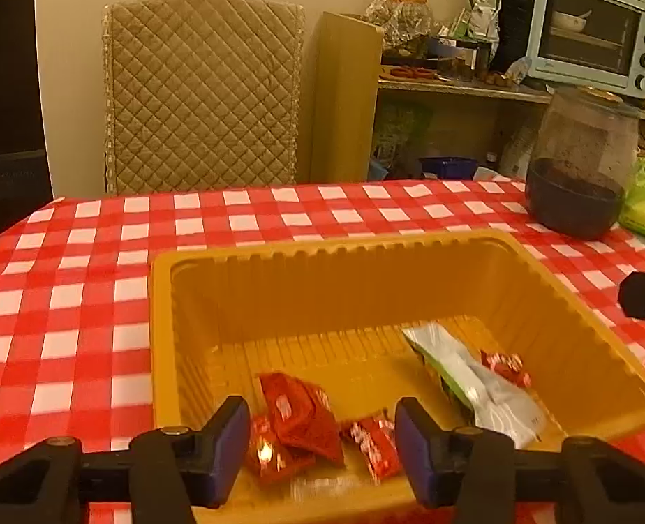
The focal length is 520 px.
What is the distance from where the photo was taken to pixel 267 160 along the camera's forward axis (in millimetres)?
1147

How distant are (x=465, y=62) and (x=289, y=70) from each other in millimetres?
386

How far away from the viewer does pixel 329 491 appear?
0.257 meters

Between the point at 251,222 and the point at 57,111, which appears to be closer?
the point at 251,222

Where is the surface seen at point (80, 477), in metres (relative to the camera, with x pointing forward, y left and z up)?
(0.083, 0.045, -0.039)

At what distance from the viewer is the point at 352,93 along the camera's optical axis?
1068 millimetres

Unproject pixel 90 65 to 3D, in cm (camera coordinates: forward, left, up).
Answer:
(114.3, 57.7, 49.3)

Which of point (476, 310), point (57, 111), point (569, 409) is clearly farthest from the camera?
point (57, 111)

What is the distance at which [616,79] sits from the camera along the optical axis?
1172mm

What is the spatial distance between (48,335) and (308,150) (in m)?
1.098

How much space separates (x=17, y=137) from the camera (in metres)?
2.541

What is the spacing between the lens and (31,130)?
2535 mm

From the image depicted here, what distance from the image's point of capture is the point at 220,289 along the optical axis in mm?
345

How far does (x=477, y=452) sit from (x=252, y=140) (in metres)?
1.085

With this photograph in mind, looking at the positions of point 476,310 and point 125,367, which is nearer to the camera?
point 125,367

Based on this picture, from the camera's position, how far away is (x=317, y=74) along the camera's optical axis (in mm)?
1273

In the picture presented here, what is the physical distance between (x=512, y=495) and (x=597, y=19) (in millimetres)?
1403

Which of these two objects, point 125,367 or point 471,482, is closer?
point 471,482

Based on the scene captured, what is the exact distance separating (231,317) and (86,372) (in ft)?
0.351

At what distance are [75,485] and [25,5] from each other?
9.727 ft

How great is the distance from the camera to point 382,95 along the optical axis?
1.347 metres

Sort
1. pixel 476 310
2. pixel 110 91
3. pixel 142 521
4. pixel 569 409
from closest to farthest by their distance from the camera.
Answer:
pixel 142 521 → pixel 569 409 → pixel 476 310 → pixel 110 91

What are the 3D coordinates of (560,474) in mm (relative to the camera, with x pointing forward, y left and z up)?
(83, -44, -39)
